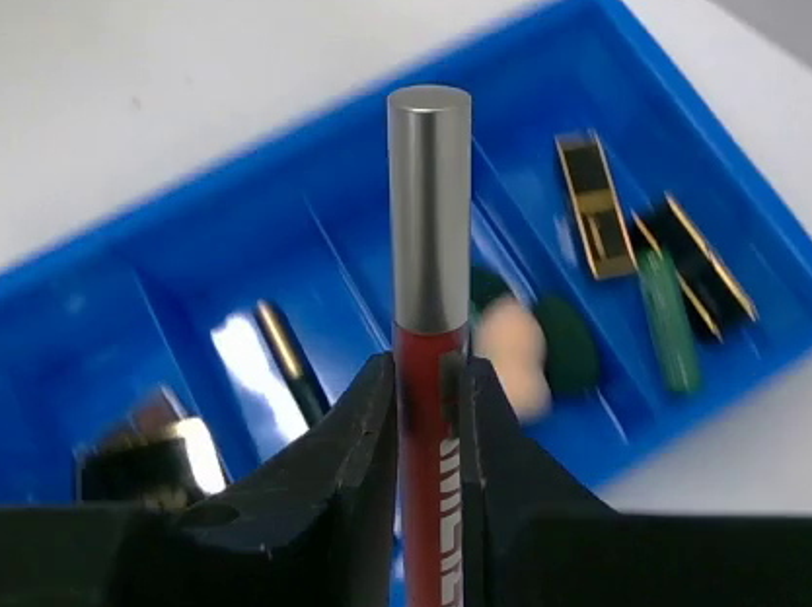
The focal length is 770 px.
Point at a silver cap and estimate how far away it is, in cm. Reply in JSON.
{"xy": [429, 115], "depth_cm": 11.7}
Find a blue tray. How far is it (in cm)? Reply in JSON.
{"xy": [22, 368], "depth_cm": 36.3}
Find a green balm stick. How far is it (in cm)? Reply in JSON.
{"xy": [659, 277], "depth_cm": 36.9}
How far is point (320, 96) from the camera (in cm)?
43.3
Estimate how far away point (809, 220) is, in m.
0.412
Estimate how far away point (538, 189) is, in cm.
41.1
